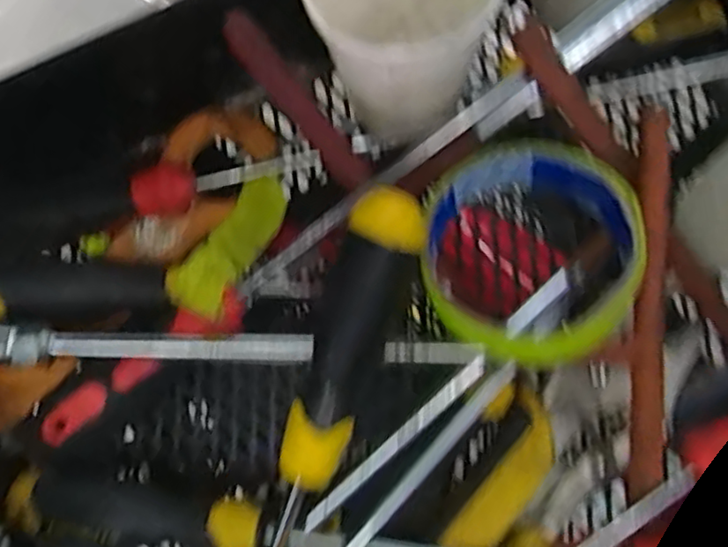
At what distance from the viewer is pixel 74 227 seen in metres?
0.297

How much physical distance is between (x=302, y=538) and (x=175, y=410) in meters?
0.088

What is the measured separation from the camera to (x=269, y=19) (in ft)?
0.842

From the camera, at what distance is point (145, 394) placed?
12.00 inches

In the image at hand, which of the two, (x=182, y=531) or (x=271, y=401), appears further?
(x=271, y=401)

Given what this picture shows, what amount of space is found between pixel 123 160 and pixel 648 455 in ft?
0.881

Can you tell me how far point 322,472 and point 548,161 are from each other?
0.496ft

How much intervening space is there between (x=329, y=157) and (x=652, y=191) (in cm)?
13.1

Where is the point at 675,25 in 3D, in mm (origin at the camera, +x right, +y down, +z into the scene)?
(151, -120, 309)

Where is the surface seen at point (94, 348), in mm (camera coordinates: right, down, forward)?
(-111, 31, 262)

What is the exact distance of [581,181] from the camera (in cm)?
25.2

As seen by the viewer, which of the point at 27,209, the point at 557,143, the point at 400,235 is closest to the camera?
the point at 400,235

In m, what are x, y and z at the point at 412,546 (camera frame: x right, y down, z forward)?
(0.020, 0.110, 0.258)

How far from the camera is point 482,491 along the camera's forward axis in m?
0.264

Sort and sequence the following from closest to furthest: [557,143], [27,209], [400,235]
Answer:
[400,235] → [557,143] → [27,209]

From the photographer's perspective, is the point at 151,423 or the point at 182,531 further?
the point at 151,423

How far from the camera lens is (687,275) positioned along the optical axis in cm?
28.5

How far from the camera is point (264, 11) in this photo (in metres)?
0.255

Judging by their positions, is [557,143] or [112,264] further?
[112,264]

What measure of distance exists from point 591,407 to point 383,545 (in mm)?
112

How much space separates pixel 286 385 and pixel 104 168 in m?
0.135

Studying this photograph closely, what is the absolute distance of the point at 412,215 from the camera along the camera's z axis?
23.2 centimetres

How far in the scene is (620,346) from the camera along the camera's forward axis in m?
0.263
